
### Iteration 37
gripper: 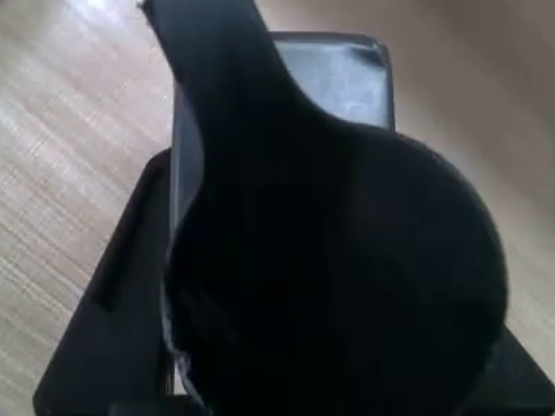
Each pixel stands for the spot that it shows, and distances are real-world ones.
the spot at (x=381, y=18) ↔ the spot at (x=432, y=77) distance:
4.3 cm.

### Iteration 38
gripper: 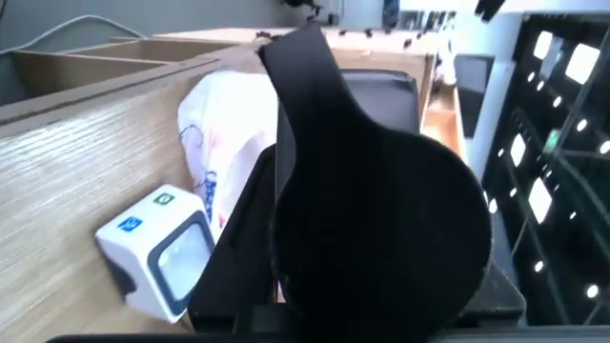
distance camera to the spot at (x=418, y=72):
74.8 cm.
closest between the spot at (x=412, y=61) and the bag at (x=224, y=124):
The bag at (x=224, y=124).
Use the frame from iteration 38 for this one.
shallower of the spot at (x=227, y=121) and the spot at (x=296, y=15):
The spot at (x=227, y=121).

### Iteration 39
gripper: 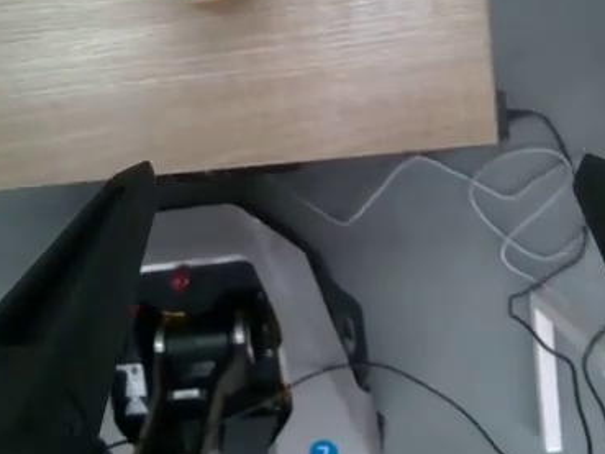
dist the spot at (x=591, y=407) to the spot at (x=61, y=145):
110.4 cm.
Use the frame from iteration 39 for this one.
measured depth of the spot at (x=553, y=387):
105.9 cm.
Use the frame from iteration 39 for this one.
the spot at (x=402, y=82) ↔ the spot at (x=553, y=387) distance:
93.1 cm.

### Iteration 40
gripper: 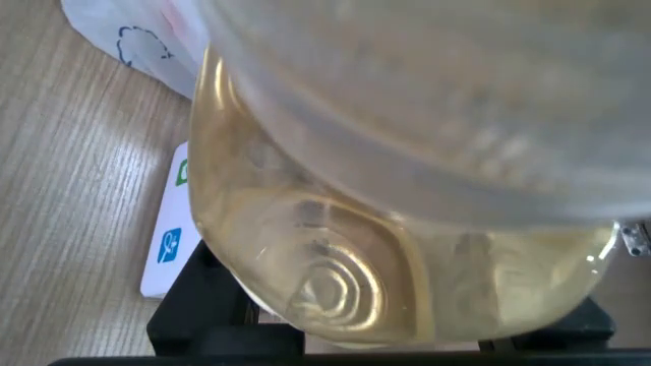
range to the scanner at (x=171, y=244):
16.0 cm.

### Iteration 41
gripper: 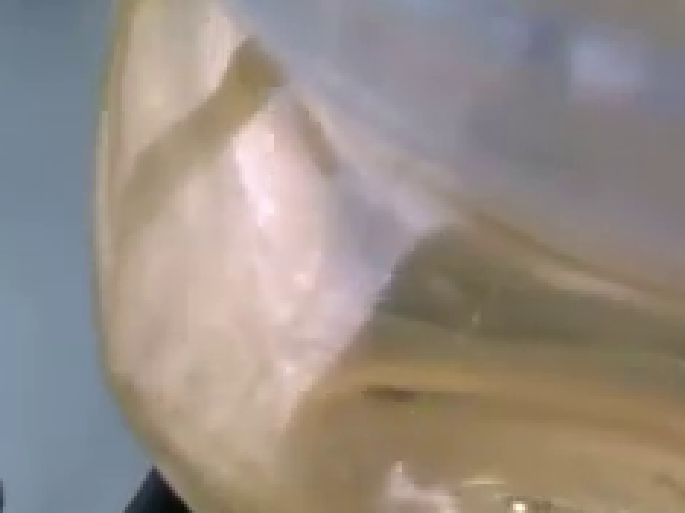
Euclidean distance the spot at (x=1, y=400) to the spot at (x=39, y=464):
14.1 cm.
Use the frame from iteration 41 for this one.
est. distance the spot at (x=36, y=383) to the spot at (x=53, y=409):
6.3 cm.
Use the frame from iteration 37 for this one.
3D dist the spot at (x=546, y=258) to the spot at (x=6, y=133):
30.2 cm.
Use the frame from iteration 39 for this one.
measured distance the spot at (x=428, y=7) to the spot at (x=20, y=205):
104.7 cm.
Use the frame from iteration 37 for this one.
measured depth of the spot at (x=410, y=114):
27.6 cm.
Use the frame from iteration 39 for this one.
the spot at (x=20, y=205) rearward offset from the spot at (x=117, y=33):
77.5 cm.
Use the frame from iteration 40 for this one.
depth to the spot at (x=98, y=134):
17.3 cm.
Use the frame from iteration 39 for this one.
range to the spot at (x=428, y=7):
33.6 cm.
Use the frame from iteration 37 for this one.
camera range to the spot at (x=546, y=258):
29.8 cm.
